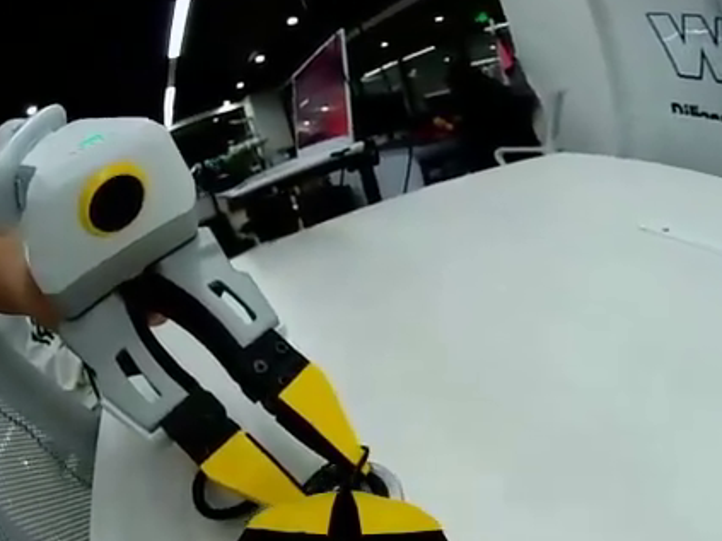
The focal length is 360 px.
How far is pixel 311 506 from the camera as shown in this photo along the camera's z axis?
84 mm

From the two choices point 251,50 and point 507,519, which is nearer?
point 507,519

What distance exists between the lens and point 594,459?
0.120 m

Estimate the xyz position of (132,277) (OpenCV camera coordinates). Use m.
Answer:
(-0.102, 0.001, 0.139)

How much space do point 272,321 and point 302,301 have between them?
19.7cm

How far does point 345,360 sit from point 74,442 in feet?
0.785

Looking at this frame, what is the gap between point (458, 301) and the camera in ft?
0.910

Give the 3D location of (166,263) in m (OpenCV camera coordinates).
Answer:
(-0.086, -0.005, 0.144)

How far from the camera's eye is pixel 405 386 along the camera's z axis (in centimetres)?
20.1

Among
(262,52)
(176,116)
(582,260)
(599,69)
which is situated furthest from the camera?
(176,116)

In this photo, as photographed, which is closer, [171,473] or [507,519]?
[507,519]

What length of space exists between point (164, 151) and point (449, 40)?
3.710m

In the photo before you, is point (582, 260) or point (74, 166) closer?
point (74, 166)

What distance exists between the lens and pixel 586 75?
145.9cm

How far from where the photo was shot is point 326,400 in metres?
0.133

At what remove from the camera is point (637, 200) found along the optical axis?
418 mm

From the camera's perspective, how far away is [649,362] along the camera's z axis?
15.8cm

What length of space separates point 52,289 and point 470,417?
0.636 feet

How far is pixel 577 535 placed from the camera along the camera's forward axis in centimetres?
9.1

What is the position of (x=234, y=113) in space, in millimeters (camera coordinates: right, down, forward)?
(-1564, -2038, 4095)

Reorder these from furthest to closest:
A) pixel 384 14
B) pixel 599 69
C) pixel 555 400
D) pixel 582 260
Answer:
pixel 384 14
pixel 599 69
pixel 582 260
pixel 555 400

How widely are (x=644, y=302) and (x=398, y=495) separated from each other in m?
0.229

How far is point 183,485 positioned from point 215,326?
10.3 cm
